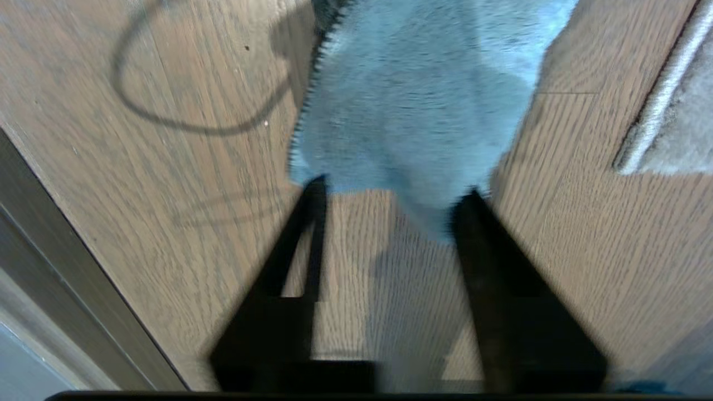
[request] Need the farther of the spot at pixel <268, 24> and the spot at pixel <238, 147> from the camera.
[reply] The spot at pixel <238, 147>.
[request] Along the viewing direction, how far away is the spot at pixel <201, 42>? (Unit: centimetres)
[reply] 19.2 centimeters.
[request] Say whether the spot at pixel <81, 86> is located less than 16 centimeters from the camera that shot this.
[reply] No.
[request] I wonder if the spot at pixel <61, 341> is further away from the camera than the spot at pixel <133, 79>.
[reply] Yes.
